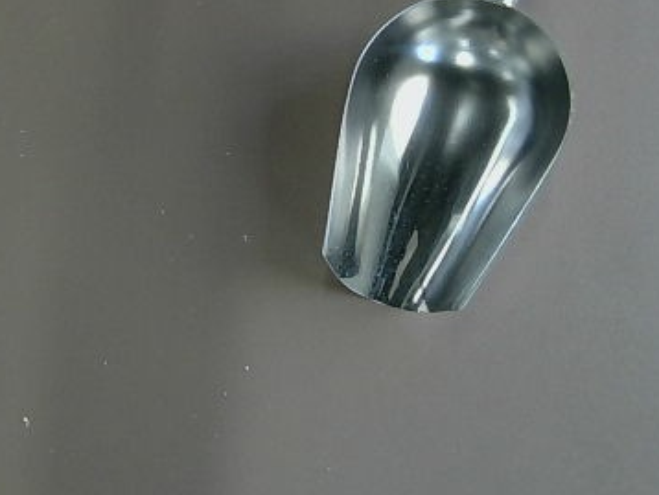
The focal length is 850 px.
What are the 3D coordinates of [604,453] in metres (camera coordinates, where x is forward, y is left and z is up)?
(0.423, -0.130, -0.097)

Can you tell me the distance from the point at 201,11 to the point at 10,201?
13.7cm

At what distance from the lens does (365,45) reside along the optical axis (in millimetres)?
423

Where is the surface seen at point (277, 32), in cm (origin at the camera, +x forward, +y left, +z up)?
(42.2, 2.6, 10.9)

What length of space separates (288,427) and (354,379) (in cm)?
4.0

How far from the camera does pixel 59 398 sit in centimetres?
42.3

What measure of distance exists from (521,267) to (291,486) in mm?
155

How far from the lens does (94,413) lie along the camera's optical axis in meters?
0.423

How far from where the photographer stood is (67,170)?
0.423m

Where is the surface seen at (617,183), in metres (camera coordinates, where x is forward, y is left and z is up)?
(0.423, -0.139, 0.032)

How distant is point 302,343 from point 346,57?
0.144 metres

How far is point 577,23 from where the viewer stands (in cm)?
42.2

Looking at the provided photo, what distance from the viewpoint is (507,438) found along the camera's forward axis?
1.389ft

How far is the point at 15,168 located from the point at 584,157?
284 millimetres

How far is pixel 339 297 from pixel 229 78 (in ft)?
0.403

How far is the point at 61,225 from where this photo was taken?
1.387ft

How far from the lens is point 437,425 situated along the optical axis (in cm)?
42.3

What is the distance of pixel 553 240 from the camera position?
42.3 cm
